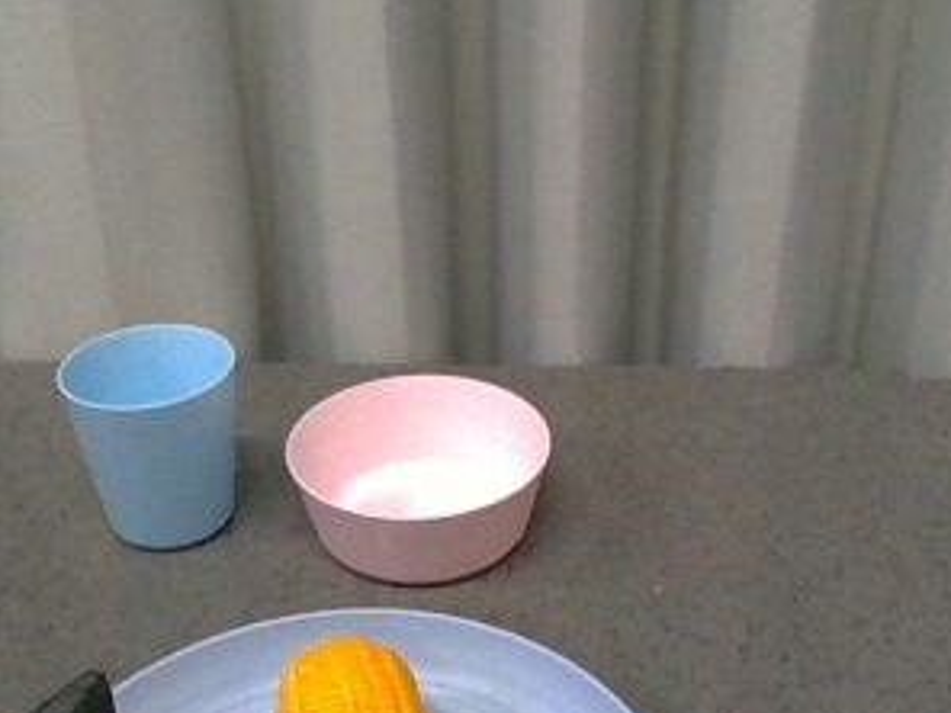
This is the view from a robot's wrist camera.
> The blue cup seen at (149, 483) would end up on which side, left or right, if the picture were turned through 180°? Answer in JSON.
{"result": "right"}
> Which way, right or left, should the robot turn its wrist to bring the blue cup to the middle of the picture? Answer in JSON.
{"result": "left"}
